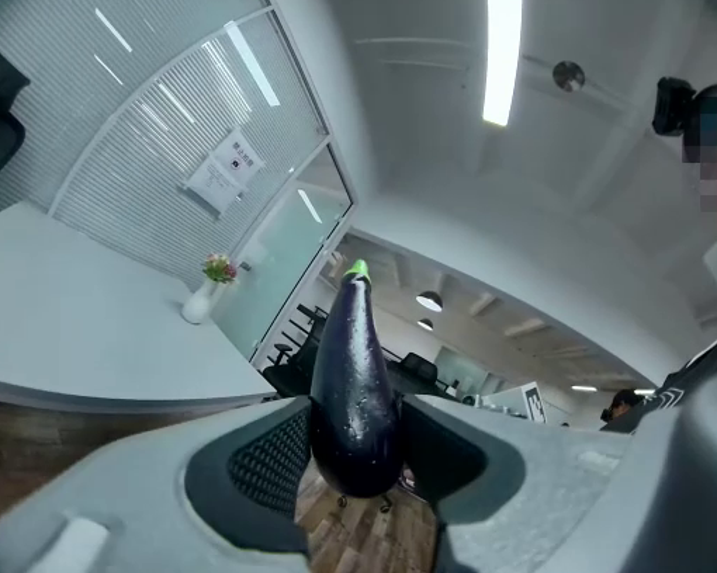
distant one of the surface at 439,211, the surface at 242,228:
the surface at 439,211
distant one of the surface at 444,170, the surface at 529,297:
the surface at 444,170
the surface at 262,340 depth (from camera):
2.29 meters
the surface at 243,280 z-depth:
2.53 meters
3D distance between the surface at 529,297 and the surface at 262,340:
2.95 meters
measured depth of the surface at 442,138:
2.18 meters
